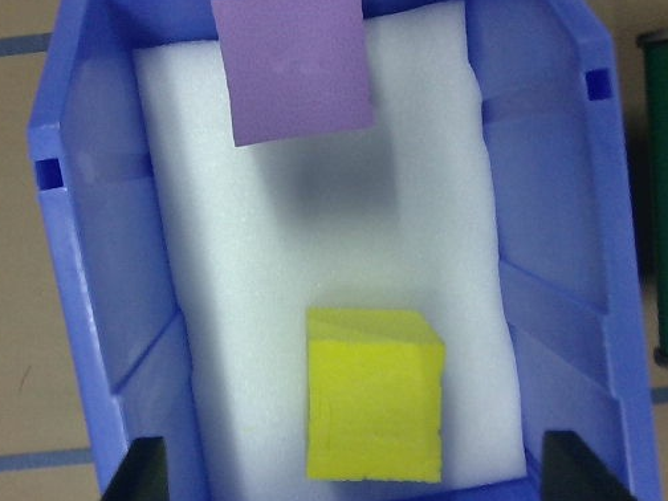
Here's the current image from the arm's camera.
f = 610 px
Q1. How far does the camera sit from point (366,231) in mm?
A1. That's 318 millimetres.

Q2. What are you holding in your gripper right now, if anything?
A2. I'm not holding anything; my gripper fingers are apart.

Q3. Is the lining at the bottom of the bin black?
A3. No, the lining is white.

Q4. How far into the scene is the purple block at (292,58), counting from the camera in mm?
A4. Around 249 millimetres.

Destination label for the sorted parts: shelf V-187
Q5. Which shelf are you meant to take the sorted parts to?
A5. The sorted parts go to shelf V-187.

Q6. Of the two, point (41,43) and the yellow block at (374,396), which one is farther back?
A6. Point (41,43) is more distant.

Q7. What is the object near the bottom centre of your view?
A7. It is a yellow block.

